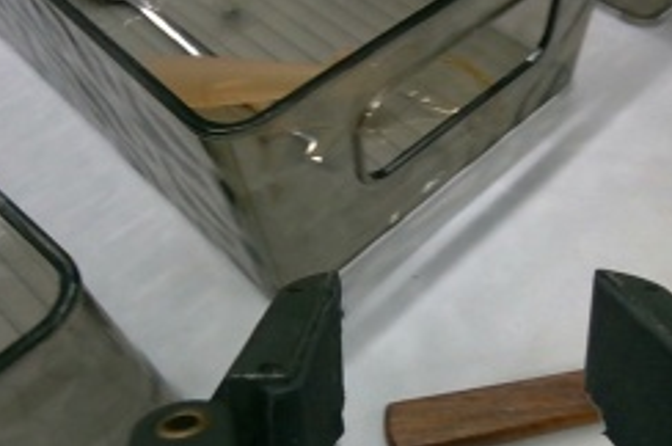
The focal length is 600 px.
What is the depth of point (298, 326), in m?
0.09
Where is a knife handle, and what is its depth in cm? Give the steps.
Location: (442, 425)
Edge pixels: (486, 386), (495, 440)
Apparent size = √((495 - 486)² + (440 - 386)²) = 55 px
Actual size ≈ 1.4 cm
Distance from the camera = focal length × actual size / apparent size = 600 × 1.4 / 55 = 15.3 cm
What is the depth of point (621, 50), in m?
0.25
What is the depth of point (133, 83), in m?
0.13
